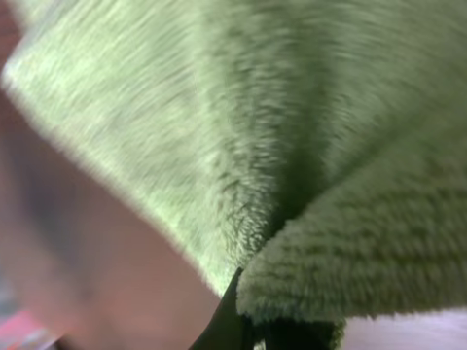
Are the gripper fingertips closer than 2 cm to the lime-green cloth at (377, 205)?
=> no
